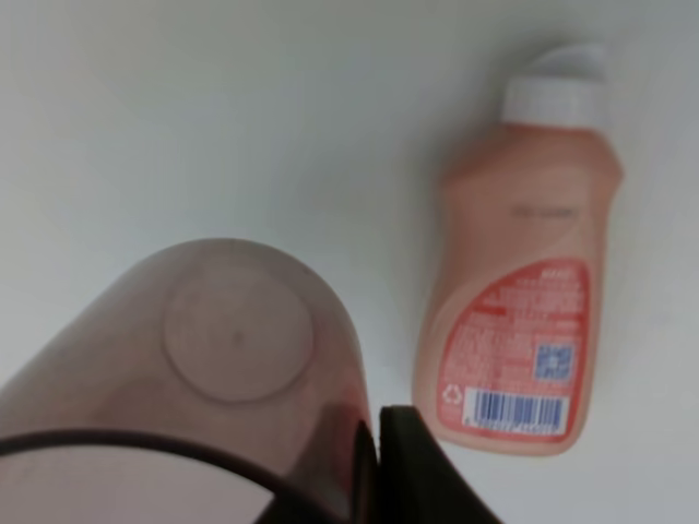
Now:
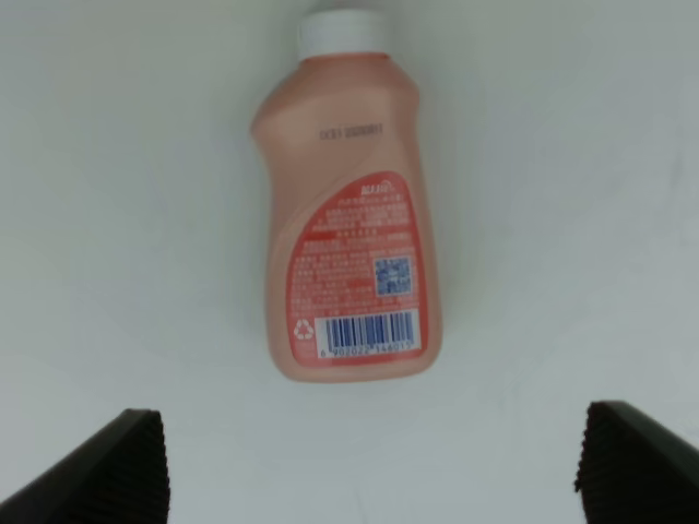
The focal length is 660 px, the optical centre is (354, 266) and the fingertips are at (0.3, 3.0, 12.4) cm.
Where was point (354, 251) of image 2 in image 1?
[520, 331]
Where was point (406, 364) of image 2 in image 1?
[545, 446]
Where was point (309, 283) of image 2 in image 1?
[468, 352]
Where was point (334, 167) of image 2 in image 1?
[520, 245]
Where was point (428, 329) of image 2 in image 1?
[575, 417]
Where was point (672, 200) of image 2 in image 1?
out of view
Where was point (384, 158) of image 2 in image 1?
[572, 244]
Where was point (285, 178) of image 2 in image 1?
[466, 243]
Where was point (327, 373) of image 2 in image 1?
[466, 439]
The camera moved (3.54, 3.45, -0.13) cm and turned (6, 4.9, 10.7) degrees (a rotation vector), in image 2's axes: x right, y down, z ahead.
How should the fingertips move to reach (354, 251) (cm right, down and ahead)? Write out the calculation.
In image 1: (520, 331)
Lens distortion: small
Corrected for the turn = (520, 331) rotated by (-6, -4.9, -10.7) degrees = (479, 373)
Disparity in x = 479 - 354 = 125 px
Pixels from centre = 479 - 354 = 125 px
Depth = (focal length * move right - pixels from centre * move ahead) / disparity = (660 * 3.54 - 125 * (-0.13)) / 125 = (2336.4 - (-16.25)) / 125 = 2352.65 / 125 = 18.8 cm
Right of the camera = (x - centre x) * depth / focal length = (354 - 354) * 18.8 / 660 = 0.0 cm
Down from the camera = (y - centre y) * depth / focal length = (251 - 266) * 18.8 / 660 = -0.4 cm
From the fingertips = (right, down, depth) - fingertips = (0.0, -0.4, 18.8) - (0.3, 3.0, 12.4) = (-0.3, -3.4, 6.4) cm
Would closing now pinch that exact spot? no
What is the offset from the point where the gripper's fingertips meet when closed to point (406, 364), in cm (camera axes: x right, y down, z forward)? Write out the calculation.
In image 1: (545, 446)
Lens distortion: small
Corrected for the turn = (545, 446) rotated by (-6, -4.9, -10.7) degrees = (527, 483)
Disparity in x = 527 - 406 = 121 px
Pixels from centre = 527 - 354 = 173 px
Depth = (focal length * move right - pixels from centre * move ahead) / disparity = (660 * 3.54 - 173 * (-0.13)) / 121 = (2336.4 - (-22.49)) / 121 = 2358.89 / 121 = 19.5 cm
Right of the camera = (x - centre x) * depth / focal length = (406 - 354) * 19.5 / 660 = 1.5 cm
Down from the camera = (y - centre y) * depth / focal length = (364 - 266) * 19.5 / 660 = 2.9 cm
From the fingertips = (right, down, depth) - fingertips = (1.5, 2.9, 19.5) - (0.3, 3.0, 12.4) = (1.2, -0.1, 7.1) cm
Would closing now pinch that exact spot? no
